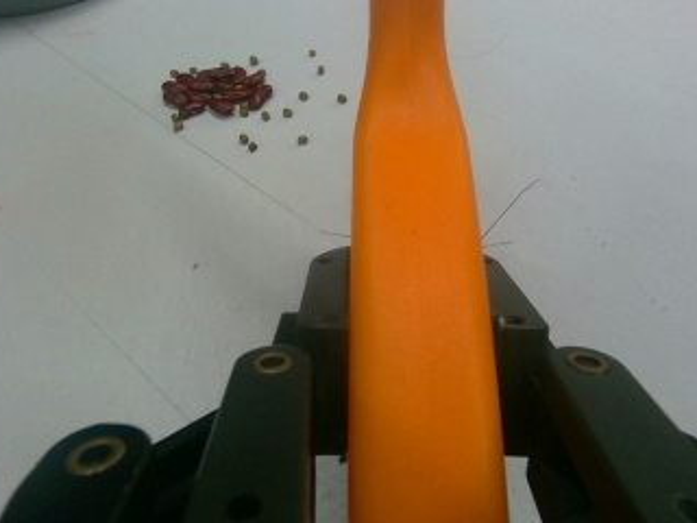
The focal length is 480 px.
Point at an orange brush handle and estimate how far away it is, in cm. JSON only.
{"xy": [425, 410], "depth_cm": 7.0}
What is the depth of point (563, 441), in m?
0.065
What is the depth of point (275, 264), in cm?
20.6
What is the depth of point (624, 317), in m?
0.187
